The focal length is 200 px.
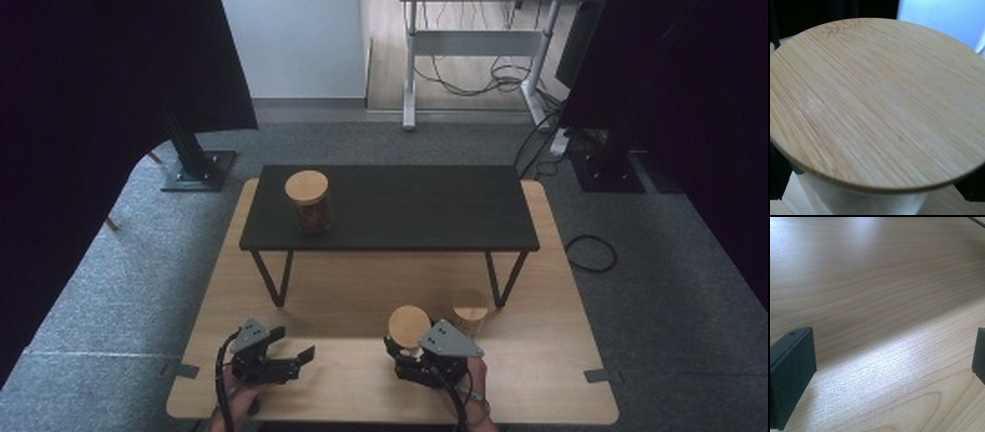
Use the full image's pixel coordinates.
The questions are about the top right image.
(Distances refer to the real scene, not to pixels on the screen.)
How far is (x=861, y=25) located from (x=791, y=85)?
0.198ft

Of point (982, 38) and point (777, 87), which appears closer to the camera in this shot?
point (777, 87)

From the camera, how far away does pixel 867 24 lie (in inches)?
4.49

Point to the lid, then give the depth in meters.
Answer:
(882, 102), 0.074 meters

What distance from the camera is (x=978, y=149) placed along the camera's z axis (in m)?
0.066

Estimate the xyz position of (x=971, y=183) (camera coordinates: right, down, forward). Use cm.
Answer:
(3.8, 3.1, 8.7)

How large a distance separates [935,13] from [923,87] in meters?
1.843

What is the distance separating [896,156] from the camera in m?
0.060

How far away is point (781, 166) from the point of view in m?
0.081

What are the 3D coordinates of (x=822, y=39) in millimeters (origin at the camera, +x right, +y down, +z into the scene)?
(-29, -35, 99)

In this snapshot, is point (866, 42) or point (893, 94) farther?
point (866, 42)

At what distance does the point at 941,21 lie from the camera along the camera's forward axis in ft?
5.587

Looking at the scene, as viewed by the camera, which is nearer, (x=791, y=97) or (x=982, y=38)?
(x=791, y=97)

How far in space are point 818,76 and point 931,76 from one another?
0.048 m

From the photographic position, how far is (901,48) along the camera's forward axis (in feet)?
0.328

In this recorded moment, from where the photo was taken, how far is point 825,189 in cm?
6.2

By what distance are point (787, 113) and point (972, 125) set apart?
0.064 metres

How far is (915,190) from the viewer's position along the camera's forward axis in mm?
55
